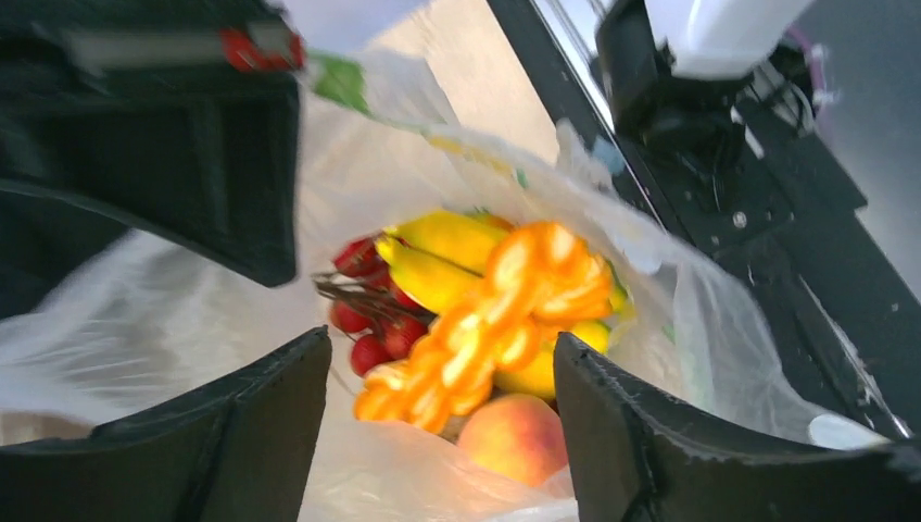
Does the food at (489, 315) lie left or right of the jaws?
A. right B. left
A.
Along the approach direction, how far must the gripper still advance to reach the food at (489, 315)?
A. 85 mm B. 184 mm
A.
